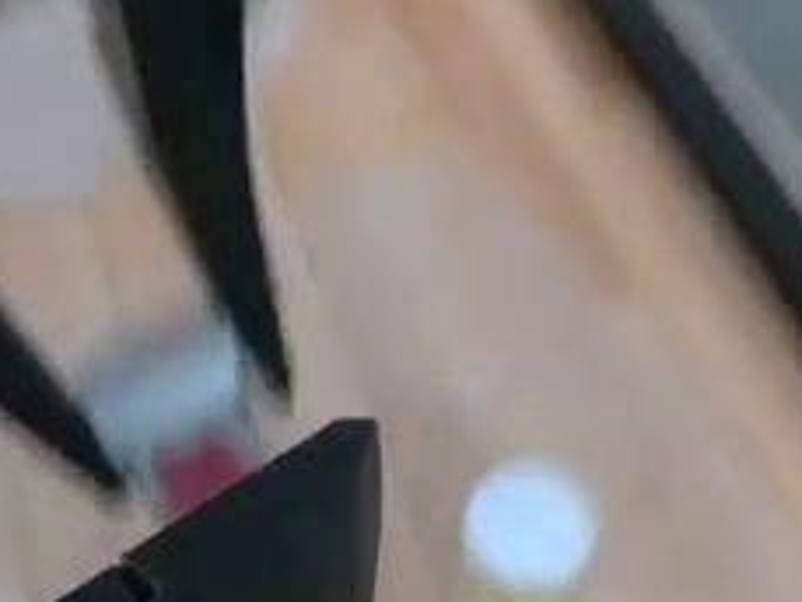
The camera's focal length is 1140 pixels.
In this image, is the white cap located at x=530, y=509 narrower than 40 mm? Answer yes or no.
Answer:
Yes.
